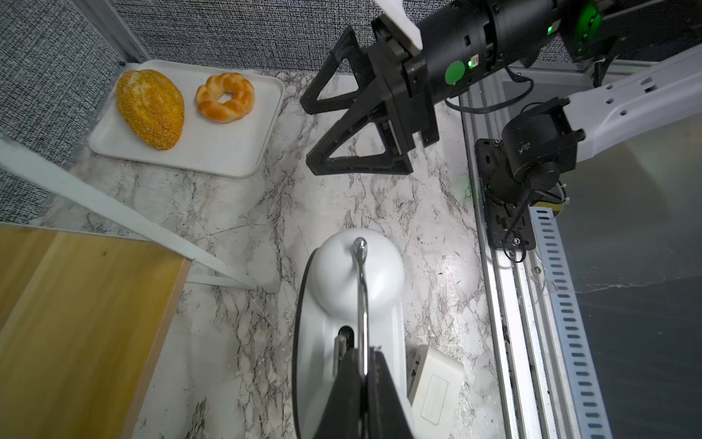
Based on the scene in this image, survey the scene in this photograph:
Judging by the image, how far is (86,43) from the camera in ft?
1.54

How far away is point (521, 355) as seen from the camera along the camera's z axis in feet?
1.10

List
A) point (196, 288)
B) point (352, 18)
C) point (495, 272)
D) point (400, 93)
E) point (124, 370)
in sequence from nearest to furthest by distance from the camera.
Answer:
point (400, 93) < point (124, 370) < point (196, 288) < point (495, 272) < point (352, 18)

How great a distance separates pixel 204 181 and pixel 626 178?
0.75 meters

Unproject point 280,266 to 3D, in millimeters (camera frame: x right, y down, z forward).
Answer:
(-118, 61, 366)

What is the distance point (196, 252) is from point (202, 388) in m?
0.20

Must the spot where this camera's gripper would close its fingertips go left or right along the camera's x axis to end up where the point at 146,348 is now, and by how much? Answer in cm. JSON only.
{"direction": "left", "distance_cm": 15.9}

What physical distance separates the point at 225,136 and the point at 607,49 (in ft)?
1.62

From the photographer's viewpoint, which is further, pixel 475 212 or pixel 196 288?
pixel 475 212

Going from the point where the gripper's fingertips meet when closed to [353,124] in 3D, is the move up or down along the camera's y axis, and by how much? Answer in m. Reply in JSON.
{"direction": "up", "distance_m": 0.111}

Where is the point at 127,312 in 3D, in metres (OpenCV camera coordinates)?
(-0.181, 0.065, 0.191)

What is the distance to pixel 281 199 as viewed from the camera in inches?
15.95

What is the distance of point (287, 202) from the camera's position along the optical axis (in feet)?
1.32

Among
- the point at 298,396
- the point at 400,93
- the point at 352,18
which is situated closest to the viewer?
the point at 298,396

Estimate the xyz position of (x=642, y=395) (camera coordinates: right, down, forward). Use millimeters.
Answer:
(378, 215, 325)

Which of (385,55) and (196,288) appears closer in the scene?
(385,55)

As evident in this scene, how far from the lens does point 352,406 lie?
6.5 cm

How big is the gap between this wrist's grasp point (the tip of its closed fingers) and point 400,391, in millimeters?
25

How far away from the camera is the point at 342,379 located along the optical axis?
7.6 cm

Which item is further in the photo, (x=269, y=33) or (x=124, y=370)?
(x=269, y=33)

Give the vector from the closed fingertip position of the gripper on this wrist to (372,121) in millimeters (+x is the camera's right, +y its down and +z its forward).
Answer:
(8, -111, 60)

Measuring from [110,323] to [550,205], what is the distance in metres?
0.58

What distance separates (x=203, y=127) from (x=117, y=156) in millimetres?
136

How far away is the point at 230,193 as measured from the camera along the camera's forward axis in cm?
40.4

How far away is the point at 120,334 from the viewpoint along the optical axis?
0.607 ft

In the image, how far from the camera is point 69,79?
0.45m

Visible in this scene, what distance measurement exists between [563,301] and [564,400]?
0.12 m
